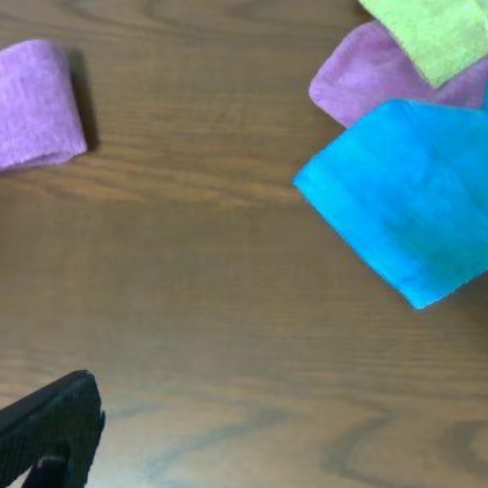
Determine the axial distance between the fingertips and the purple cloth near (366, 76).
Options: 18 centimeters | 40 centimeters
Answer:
40 centimeters
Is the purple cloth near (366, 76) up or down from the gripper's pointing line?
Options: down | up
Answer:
up
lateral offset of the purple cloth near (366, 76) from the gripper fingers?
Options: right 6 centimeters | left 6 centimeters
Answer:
right 6 centimeters
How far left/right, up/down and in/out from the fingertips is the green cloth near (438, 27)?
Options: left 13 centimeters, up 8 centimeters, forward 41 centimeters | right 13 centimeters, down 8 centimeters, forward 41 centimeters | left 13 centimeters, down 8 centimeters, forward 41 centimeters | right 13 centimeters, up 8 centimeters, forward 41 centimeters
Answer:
right 13 centimeters, up 8 centimeters, forward 41 centimeters
